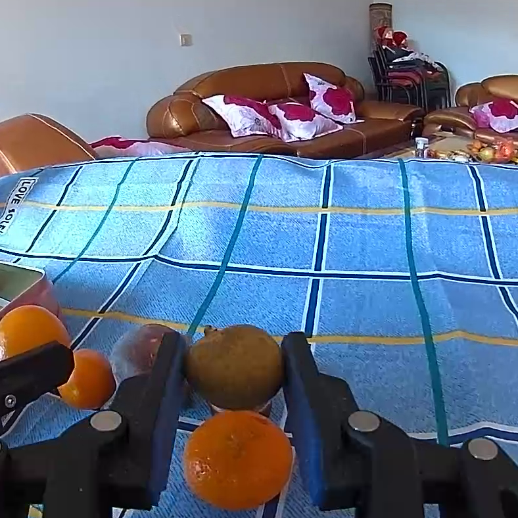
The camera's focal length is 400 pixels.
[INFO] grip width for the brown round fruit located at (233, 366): 2.7 cm
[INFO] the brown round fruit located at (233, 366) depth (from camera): 10.5 cm
